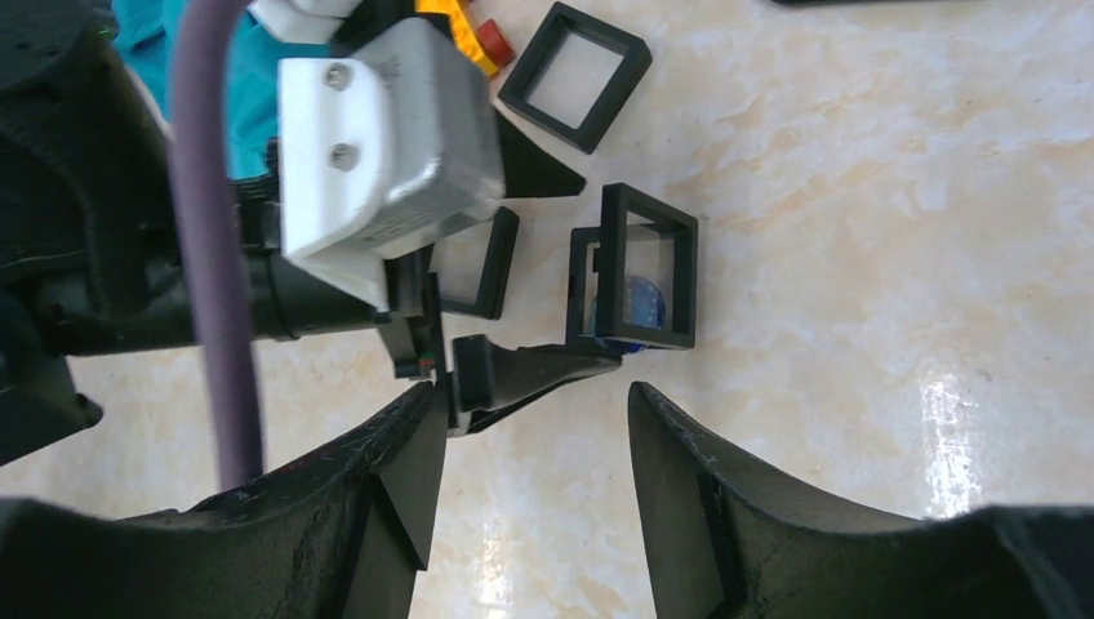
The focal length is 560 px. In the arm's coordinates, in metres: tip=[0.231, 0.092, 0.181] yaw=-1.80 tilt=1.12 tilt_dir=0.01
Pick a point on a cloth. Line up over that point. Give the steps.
Cloth: pixel (256, 50)
Going straight down, the gripper lands at: (673, 407)
Offset right in the picture ≈ -0.266 m
Offset up in the picture ≈ 0.248 m
Picture right, in the arm's axes = (cos(yaw), sin(yaw)) = (cos(-1.80), sin(-1.80)) = (-0.227, -0.974)
Picture up, in the arm's axes = (-sin(yaw), cos(yaw)) = (0.974, -0.227)
Move = offset right × picture right + offset up × picture up = -0.266 × (-0.227, -0.974) + 0.248 × (0.974, -0.227) = (0.302, 0.203) m
Goal = tip + move = (0.231, 0.092) + (0.302, 0.203) = (0.533, 0.295) m
Distance to move = √(0.302² + 0.203²) = 0.364 m
Lined up to begin with (within 0.02 m)? 0.364 ≥ 0.02, so no
